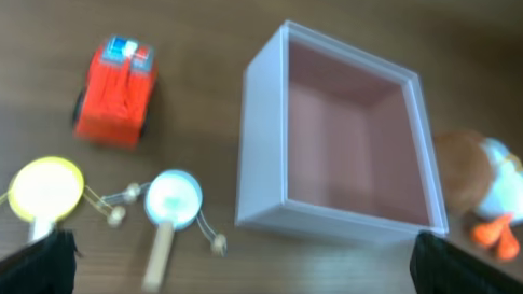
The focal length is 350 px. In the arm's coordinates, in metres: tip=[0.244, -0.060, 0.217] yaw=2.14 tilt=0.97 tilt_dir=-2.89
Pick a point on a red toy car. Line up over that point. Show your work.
Red toy car: at (109, 116)
Going straight down, the gripper lands at: (125, 273)
Gap right in the picture: about -0.037 m
Gap up in the picture: about 0.108 m
Picture right, in the arm's axes = (cos(yaw), sin(yaw)) = (cos(2.14), sin(2.14)) = (-0.539, 0.842)
Picture up, in the arm's axes = (-sin(yaw), cos(yaw)) = (-0.842, -0.539)
Move = gap right * picture right + gap up * picture up = -0.037 * (-0.539, 0.842) + 0.108 * (-0.842, -0.539) = (-0.071, -0.089) m
New position = tip + move = (0.244, -0.060) + (-0.071, -0.089) = (0.173, -0.149) m
Distance to move = sqrt((-0.071)^2 + (-0.089)^2) = 0.114 m
Already lined up (within 0.02 m)? 0.114 >= 0.02, so no
